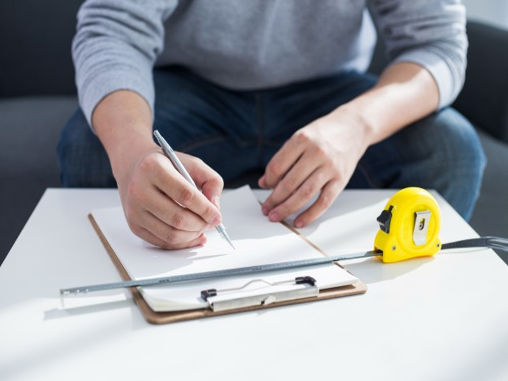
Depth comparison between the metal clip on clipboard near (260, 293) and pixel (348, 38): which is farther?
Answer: Pixel (348, 38).
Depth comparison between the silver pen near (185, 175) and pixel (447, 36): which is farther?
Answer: Pixel (447, 36).
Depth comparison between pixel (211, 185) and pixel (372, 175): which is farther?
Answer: Pixel (372, 175).
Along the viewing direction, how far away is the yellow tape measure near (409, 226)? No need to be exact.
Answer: 966 millimeters.
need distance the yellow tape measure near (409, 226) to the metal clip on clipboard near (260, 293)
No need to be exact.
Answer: 173 millimeters.
